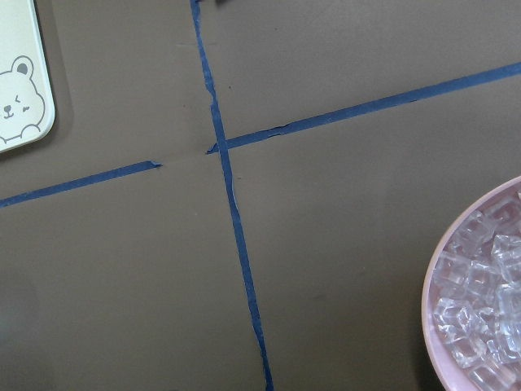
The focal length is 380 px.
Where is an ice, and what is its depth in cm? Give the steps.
Pixel: (507, 246)
Endpoints: (506, 235), (506, 280)
Apparent span = 280 − 235 = 45 px
Real span ≈ 3.4 cm
Depth = focal length × real span ÷ apparent span = 380 × 3.4 ÷ 45 = 28.7 cm
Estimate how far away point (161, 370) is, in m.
0.422
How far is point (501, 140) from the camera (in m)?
0.330
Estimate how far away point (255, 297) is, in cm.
39.2
